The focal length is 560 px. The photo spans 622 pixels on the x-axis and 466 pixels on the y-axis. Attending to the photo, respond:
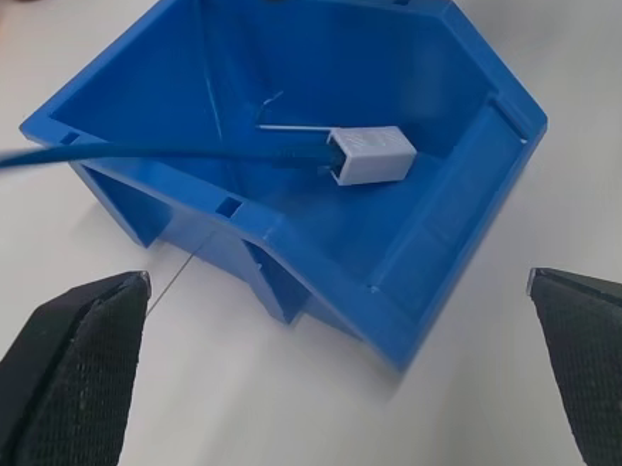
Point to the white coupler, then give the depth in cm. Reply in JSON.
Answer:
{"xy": [373, 153], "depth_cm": 25.0}

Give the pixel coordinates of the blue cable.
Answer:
[125, 153]

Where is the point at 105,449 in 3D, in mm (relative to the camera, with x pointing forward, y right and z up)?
(77, -29, -31)

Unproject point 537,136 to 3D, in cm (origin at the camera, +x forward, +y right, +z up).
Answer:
(21.4, 8.6, 3.7)

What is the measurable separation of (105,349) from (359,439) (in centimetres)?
13.5

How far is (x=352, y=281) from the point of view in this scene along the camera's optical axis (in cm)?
17.5

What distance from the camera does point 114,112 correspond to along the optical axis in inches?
9.84

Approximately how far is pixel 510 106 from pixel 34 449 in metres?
0.20

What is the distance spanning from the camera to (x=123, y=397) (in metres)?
0.09

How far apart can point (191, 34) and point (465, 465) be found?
222 millimetres

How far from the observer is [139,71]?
0.25 metres

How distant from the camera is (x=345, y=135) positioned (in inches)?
10.16

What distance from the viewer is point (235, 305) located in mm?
244

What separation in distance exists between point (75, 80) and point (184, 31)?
0.06m

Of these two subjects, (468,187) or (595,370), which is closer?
(595,370)

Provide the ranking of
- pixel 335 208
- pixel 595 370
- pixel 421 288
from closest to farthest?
pixel 595 370 < pixel 421 288 < pixel 335 208

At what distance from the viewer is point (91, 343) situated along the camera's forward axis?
75 millimetres

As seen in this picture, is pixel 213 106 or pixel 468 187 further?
pixel 213 106

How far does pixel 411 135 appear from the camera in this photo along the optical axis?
26.0cm
